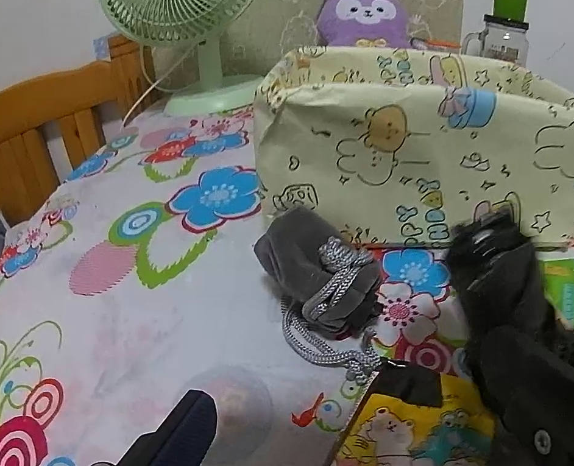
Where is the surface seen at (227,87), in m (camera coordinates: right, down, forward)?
(-0.098, -0.223, 0.542)

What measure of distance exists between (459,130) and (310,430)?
15.1 cm

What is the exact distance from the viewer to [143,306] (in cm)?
20.3

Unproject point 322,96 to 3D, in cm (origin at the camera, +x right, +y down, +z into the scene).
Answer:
(1.3, -6.1, 16.0)

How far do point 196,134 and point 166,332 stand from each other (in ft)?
0.988

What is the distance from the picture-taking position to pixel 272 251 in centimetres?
15.9

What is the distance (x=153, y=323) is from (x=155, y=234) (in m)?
0.088

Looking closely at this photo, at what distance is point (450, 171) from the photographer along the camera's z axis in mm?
176

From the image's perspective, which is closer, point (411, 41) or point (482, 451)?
point (482, 451)

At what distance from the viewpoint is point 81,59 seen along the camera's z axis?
61.0cm

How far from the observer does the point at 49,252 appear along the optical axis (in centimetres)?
26.8

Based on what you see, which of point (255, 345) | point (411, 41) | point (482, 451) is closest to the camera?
point (482, 451)

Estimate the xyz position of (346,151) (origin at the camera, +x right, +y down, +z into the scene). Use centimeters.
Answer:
(2.8, -4.0, 17.8)

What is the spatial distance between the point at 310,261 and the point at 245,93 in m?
0.433

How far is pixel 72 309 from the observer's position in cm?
20.9

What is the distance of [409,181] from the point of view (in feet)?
0.602

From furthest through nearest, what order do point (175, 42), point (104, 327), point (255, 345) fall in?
point (175, 42) > point (104, 327) > point (255, 345)

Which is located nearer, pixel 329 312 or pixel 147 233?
pixel 329 312

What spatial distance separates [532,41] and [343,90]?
657 millimetres

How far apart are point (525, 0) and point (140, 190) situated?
0.573 m

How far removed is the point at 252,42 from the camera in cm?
61.1

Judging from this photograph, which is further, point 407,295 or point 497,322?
point 407,295

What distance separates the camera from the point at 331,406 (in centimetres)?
14.0
